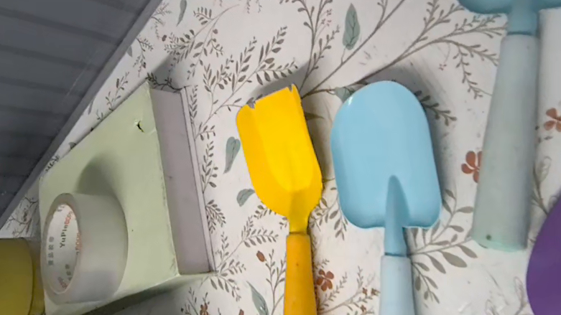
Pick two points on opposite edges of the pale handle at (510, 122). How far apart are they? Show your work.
Physical size ≈ 10.3 cm
Edges: (498, 248), (519, 34)
Size in the image = √((519 − 498)² + (248 − 34)²) = 215 px
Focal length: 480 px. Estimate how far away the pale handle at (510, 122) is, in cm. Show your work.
Depth = focal length × physical size / size in the image = 480 × 10.3 / 215 = 23.0 cm
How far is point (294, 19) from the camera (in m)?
0.391
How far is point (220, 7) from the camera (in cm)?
46.5
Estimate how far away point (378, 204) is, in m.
0.310
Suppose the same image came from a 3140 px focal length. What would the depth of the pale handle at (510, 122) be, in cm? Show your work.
Depth = focal length × physical size / size in the image = 3140 × 10.3 / 215 = 150.4 cm
